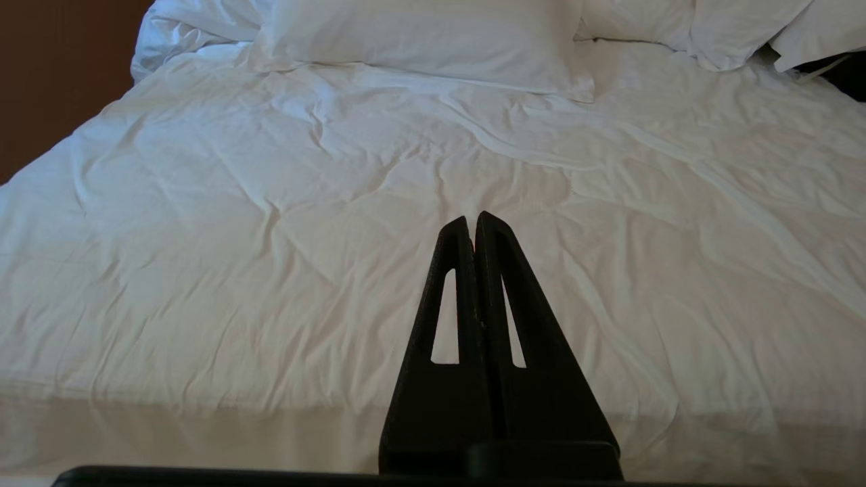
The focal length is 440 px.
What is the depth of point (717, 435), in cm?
43.6
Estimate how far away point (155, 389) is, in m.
0.474
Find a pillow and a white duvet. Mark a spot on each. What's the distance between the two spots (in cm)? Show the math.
Pillow: pixel (497, 42), depth: about 92.9 cm
White duvet: pixel (220, 225), depth: about 62.7 cm
Difference across the image: about 60.2 cm
Depth difference = 92.9 - 62.7 = 30.2 cm
Distance = sqrt(difference across the image^2 + depth difference^2) = sqrt(60.2^2 + 30.2^2) = 67.4 cm
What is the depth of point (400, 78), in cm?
97.9
